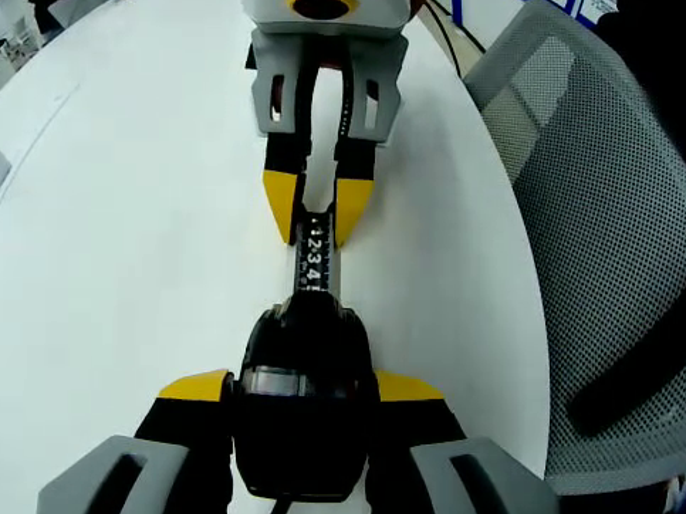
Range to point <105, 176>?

about 0.211 metres

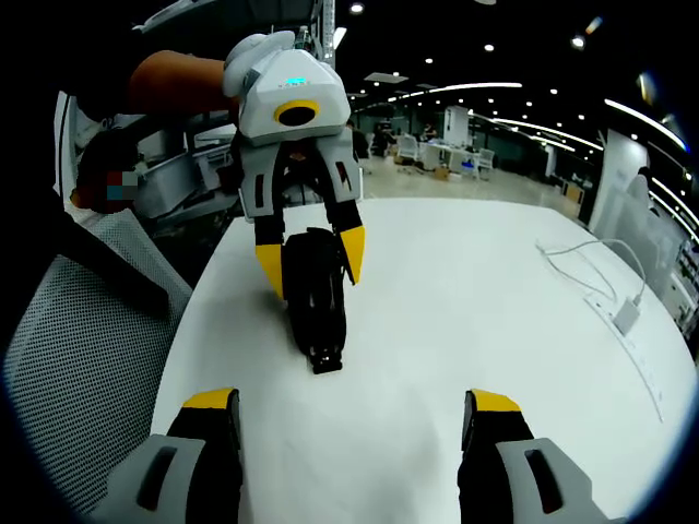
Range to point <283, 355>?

about 0.191 metres

